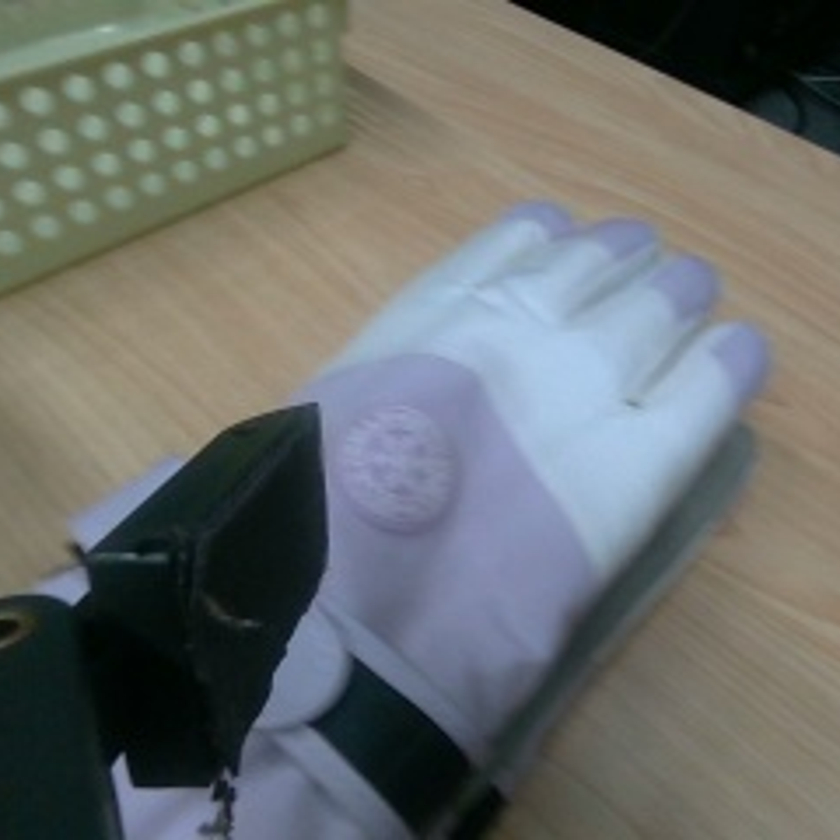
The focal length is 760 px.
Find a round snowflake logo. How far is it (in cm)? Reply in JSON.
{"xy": [397, 463], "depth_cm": 17.1}
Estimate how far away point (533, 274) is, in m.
0.22
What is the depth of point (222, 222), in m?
0.34
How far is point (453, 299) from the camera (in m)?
0.21
